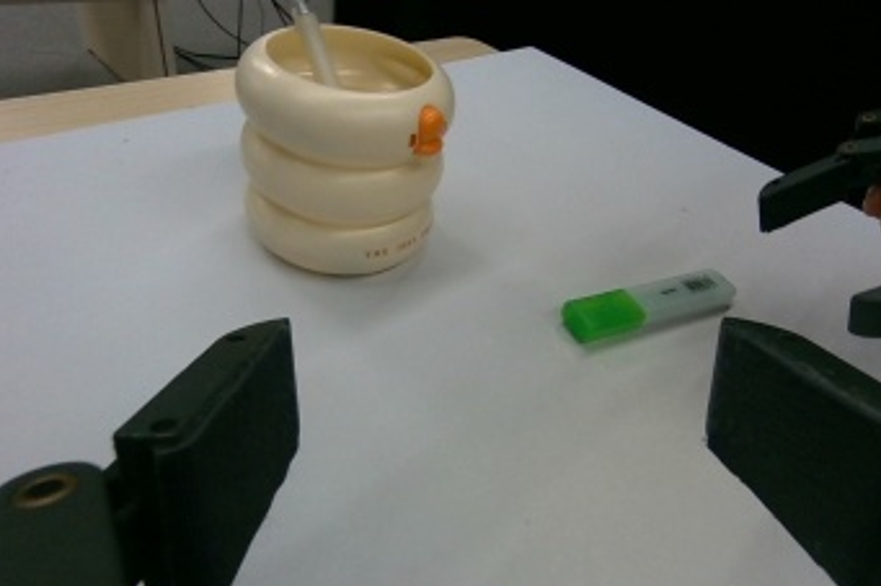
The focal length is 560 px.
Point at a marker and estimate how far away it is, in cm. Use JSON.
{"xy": [647, 303], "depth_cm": 30.8}
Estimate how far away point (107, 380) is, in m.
0.225
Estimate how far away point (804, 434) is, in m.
0.078
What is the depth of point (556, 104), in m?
0.527
